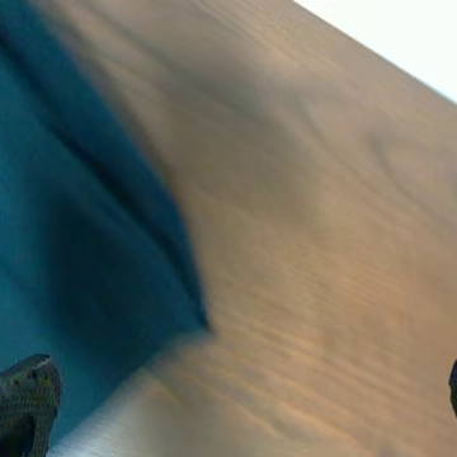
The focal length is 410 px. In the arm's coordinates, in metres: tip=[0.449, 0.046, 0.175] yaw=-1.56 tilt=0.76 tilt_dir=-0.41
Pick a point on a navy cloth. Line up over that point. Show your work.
Navy cloth: pixel (20, 255)
Spot straight below the gripper: (150, 340)
Gap right in the picture ≈ -0.079 m
Gap up in the picture ≈ 0.049 m
Picture right, in the arm's axes = (cos(yaw), sin(yaw)) = (cos(-1.56), sin(-1.56)) = (0.011, -1.000)
Picture up, in the arm's axes = (-sin(yaw), cos(yaw)) = (1.000, 0.011)
Move = gap right × picture right + gap up × picture up = -0.079 × (0.011, -1.000) + 0.049 × (1.000, 0.011) = (0.048, 0.080) m
New position = tip + move = (0.449, 0.046) + (0.048, 0.080) = (0.497, 0.126) m
Distance to move = √(0.048² + 0.080²) = 0.093 m
Lined up before the move (within 0.02 m)? 0.093 ≥ 0.02, so no
